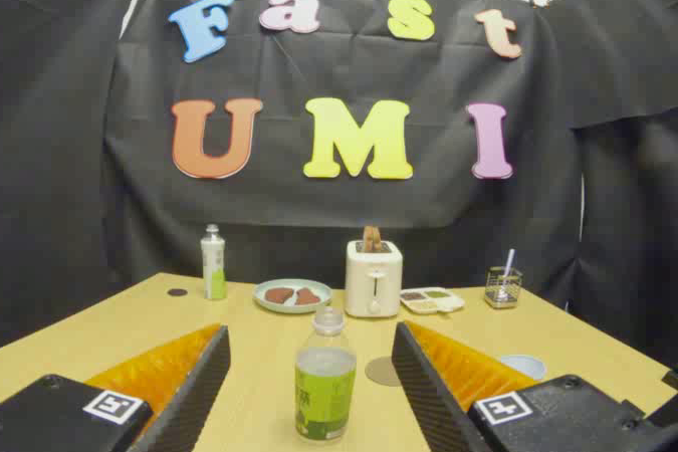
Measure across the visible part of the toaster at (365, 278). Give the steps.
Physical span ≈ 12.1 cm
Edges: (346, 278), (400, 280)
Span in pixels = √((400 - 346)² + (280 - 278)²) = 54 px
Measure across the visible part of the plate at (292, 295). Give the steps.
Physical span ≈ 20.2 cm
Edges: (253, 296), (331, 296)
Span in pixels = 331 - 253 = 78 px
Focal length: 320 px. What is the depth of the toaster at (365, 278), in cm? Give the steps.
Depth = focal length · physical span / span in pixels = 320 · 12.1 / 54 = 71.7 cm
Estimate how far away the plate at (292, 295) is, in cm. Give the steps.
Depth = focal length · physical span / span in pixels = 320 · 20.2 / 78 = 82.9 cm
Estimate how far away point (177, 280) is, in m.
0.883
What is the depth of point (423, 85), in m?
1.029
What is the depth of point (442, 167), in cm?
99.5
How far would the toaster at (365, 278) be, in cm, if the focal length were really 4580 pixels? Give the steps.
Depth = focal length · physical span / span in pixels = 4580 · 12.1 / 54 = 1026.3 cm
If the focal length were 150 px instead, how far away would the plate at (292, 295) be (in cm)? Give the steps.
Depth = focal length · physical span / span in pixels = 150 · 20.2 / 78 = 38.8 cm
